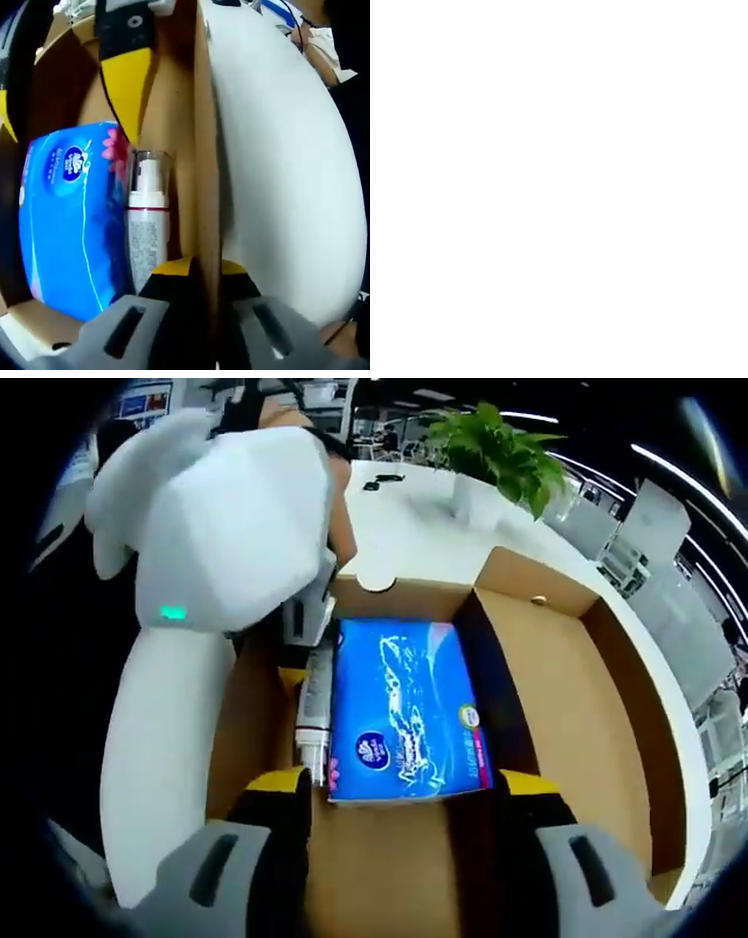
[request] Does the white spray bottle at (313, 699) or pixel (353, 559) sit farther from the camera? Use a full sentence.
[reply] For the white spray bottle at (313, 699) versus pixel (353, 559), the deeper object is pixel (353, 559).
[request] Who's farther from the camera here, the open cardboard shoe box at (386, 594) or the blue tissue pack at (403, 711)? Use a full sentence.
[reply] For the open cardboard shoe box at (386, 594) versus the blue tissue pack at (403, 711), the deeper object is the open cardboard shoe box.
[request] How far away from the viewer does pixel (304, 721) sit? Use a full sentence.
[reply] By my estimate, pixel (304, 721) is 16.0 centimeters from the camera.
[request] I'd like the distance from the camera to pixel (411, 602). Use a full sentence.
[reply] Seen from the camera, pixel (411, 602) lies at a depth of 18.5 centimeters.
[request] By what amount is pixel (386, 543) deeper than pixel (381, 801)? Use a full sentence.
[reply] Behind pixel (381, 801), at a greater camera distance, sits pixel (386, 543), by 27.1 centimeters.
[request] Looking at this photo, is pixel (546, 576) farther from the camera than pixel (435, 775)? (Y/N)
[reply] Y.
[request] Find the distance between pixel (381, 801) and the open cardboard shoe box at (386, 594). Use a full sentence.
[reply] The estimated distance from the open cardboard shoe box at (386, 594) to pixel (381, 801) is 14.0 centimeters.
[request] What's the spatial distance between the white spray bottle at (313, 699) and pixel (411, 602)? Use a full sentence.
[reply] Going straight from the white spray bottle at (313, 699) to pixel (411, 602) covers 10.3 centimeters.
